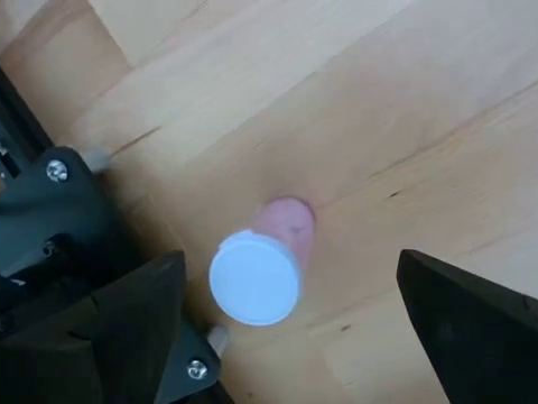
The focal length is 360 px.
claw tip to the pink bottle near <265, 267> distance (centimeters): 1.2
